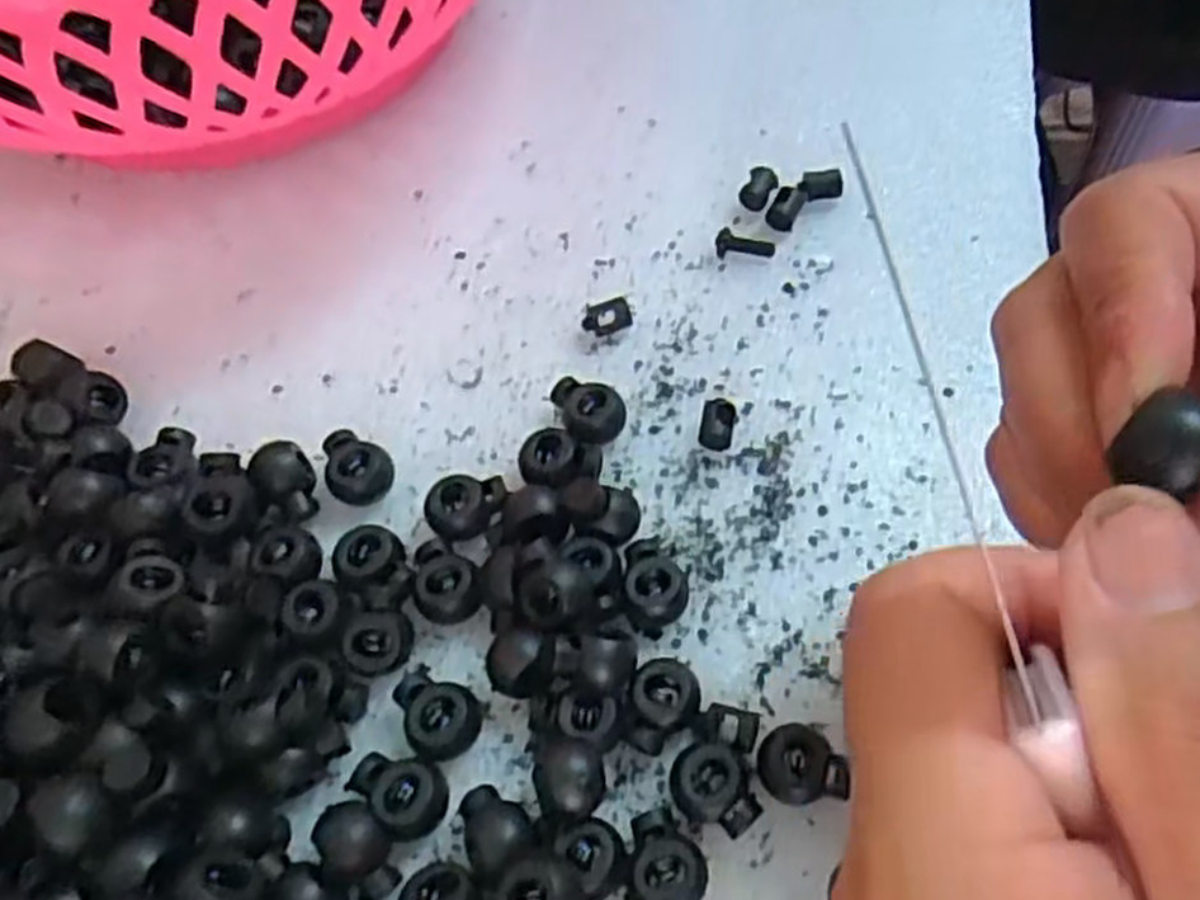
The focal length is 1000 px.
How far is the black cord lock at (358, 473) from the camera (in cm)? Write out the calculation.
Opposite edges: (351, 431), (351, 506)
Actual size ~ 2.1 cm
Apparent size = 506 - 431 = 75 px
Depth = focal length * actual size / apparent size = 1000 * 2.1 / 75 = 28.0 cm
